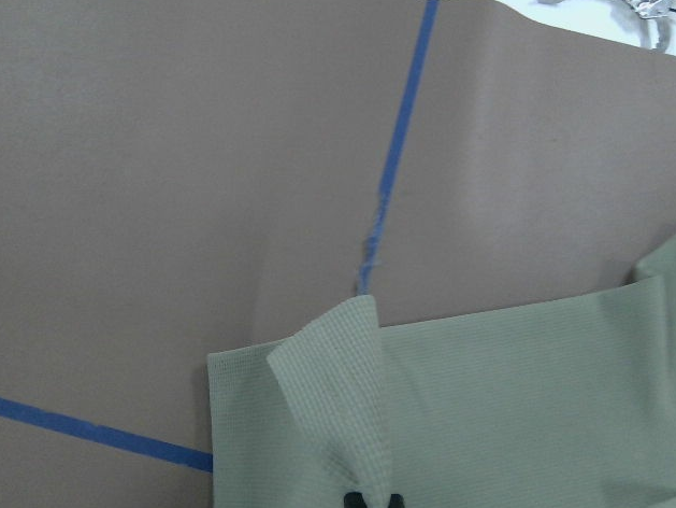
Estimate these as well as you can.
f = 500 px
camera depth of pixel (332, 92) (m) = 0.385
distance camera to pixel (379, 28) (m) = 0.410
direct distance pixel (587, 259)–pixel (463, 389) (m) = 0.130
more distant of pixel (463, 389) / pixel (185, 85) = pixel (185, 85)
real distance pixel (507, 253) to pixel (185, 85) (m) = 0.268
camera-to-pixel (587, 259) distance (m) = 0.349
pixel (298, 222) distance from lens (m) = 0.346
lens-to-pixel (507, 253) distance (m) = 0.347
